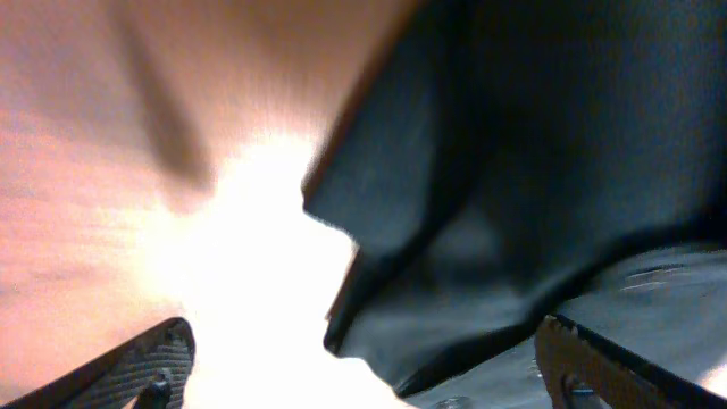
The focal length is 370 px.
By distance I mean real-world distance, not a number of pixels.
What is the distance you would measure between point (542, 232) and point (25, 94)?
0.640 feet

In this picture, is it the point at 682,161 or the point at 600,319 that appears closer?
the point at 682,161

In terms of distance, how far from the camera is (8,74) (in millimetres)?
107

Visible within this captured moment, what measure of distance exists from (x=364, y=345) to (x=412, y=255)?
2.01 inches

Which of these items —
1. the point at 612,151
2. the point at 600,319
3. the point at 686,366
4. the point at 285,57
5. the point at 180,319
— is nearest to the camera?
the point at 180,319

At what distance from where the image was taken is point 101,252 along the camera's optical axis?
132 mm

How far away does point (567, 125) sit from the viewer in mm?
144

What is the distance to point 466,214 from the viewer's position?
0.157 metres

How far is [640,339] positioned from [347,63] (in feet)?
0.757

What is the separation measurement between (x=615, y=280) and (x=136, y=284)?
0.214 m

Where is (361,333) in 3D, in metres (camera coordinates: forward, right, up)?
(0.170, -0.002, -0.059)

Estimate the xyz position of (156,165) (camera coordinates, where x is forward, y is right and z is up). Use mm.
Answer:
(125, -72, 14)

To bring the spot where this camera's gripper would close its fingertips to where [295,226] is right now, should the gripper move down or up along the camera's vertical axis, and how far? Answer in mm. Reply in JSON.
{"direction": "up", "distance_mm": 26}

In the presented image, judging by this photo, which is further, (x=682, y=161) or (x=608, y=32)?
(x=682, y=161)

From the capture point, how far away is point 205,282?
14.5 centimetres

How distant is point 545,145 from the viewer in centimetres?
14.8

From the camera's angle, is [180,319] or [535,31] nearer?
[180,319]

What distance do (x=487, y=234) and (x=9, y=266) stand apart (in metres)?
0.181

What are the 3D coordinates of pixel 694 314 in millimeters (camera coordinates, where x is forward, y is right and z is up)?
(211, 189, -62)

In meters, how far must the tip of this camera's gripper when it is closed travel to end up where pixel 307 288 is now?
0.066

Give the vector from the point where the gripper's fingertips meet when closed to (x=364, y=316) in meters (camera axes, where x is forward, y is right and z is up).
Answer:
(0.071, 0.000, -0.016)

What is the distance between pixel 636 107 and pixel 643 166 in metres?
0.028

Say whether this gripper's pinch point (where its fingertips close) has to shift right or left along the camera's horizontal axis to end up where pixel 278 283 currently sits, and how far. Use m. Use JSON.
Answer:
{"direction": "left", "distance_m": 0.035}

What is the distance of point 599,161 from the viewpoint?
153 millimetres

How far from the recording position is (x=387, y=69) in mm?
130

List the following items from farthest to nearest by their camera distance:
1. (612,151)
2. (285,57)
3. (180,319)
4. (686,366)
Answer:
(686,366) > (612,151) > (285,57) > (180,319)

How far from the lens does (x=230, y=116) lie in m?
0.124
